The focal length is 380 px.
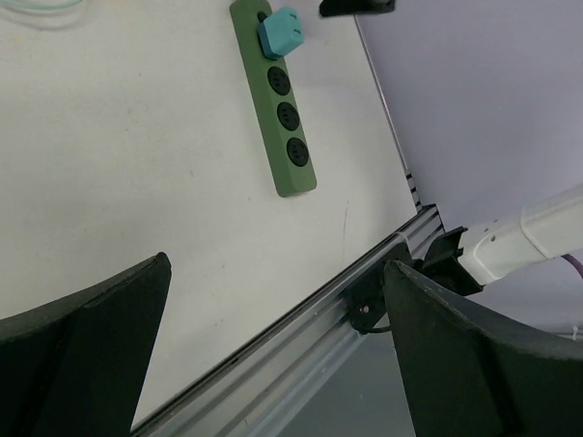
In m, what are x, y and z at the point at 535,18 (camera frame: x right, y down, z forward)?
(0.388, -0.318, 0.598)

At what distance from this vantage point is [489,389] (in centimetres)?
7.0

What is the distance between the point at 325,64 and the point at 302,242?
0.305 m

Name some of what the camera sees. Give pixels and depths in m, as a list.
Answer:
- strip (291, 161): 0.447 m

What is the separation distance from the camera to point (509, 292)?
754mm

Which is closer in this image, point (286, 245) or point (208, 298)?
point (208, 298)

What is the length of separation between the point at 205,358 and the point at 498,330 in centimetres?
31.7

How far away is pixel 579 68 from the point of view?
22.94 inches

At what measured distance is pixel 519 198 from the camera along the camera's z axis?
690mm

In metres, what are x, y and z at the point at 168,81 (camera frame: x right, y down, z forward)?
(-0.124, -0.138, 0.380)

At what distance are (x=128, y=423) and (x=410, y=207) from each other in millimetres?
672

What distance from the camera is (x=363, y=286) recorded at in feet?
1.743

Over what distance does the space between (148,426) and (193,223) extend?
179 millimetres

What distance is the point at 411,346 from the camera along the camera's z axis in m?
0.114

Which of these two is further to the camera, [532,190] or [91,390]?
[532,190]

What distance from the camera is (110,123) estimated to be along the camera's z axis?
32.9 cm

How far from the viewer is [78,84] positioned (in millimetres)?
315

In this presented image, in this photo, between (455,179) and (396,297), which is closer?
(396,297)
